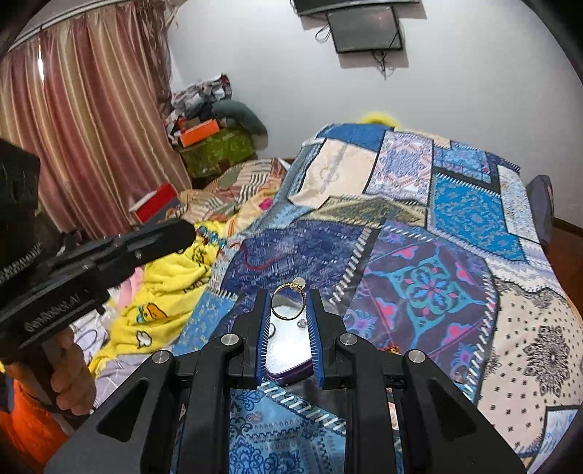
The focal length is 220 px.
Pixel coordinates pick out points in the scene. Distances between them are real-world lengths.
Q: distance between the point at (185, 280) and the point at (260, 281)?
9.9 inches.

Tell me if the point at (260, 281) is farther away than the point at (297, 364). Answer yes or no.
Yes.

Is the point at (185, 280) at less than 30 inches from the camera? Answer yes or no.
Yes.

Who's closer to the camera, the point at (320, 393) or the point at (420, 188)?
The point at (320, 393).

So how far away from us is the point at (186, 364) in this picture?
2.7 inches.

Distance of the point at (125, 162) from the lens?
53.8 inches.

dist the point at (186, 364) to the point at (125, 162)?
74.3 inches.

